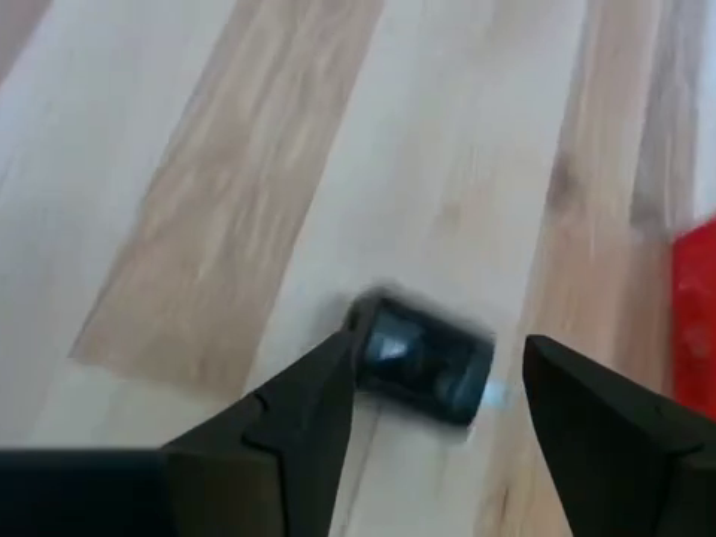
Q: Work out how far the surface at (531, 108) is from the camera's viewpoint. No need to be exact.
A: 8 inches.
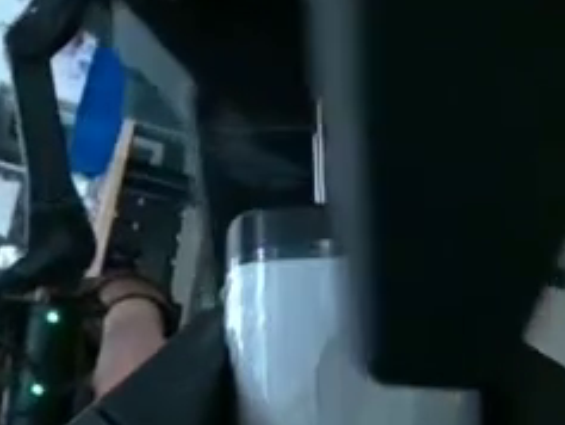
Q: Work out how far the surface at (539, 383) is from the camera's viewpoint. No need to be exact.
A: 3 inches.
